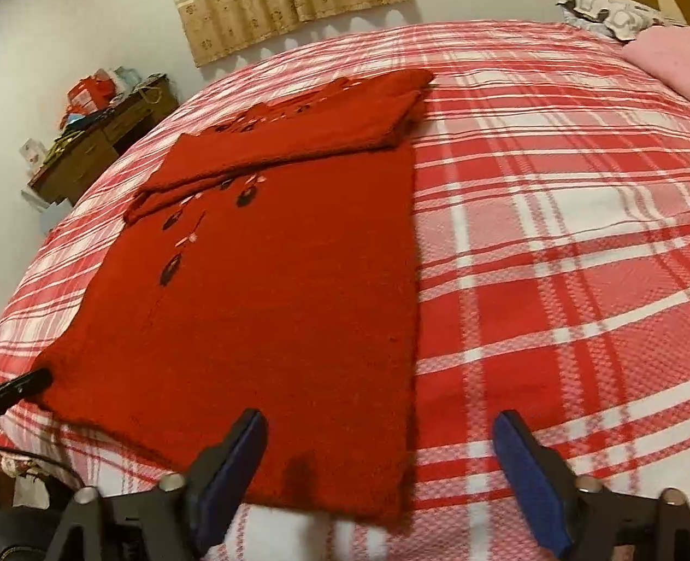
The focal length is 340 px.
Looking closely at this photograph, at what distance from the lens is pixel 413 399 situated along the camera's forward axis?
122mm

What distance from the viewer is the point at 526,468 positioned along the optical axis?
70 mm

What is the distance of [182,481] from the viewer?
0.217ft

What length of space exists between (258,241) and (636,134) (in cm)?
34.0

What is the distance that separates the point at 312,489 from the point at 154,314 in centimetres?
17.3

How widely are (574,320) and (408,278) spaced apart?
8.2 cm

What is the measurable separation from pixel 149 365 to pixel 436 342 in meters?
0.17

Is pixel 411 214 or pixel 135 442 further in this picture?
pixel 411 214

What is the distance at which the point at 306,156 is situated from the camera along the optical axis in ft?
0.94

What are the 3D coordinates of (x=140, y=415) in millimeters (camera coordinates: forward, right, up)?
(152, -118, -71)

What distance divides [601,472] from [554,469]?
0.125 ft

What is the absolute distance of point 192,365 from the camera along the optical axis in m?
0.16

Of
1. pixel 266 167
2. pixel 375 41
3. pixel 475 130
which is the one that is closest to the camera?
pixel 475 130

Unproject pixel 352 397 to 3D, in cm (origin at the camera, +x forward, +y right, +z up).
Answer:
(12.9, 0.2, -4.7)

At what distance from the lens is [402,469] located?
4.11 inches

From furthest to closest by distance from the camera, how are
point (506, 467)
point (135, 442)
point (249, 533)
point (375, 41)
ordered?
point (375, 41), point (135, 442), point (249, 533), point (506, 467)

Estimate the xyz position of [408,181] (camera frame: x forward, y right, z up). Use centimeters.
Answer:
(22.2, 4.2, 6.9)

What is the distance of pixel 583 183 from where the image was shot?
0.17 metres

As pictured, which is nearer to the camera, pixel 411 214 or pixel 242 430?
pixel 242 430

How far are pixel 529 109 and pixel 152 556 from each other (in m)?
0.40

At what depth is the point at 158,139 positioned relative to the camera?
70.8cm

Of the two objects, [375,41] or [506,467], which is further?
[375,41]

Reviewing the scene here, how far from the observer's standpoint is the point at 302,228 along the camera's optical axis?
220 mm
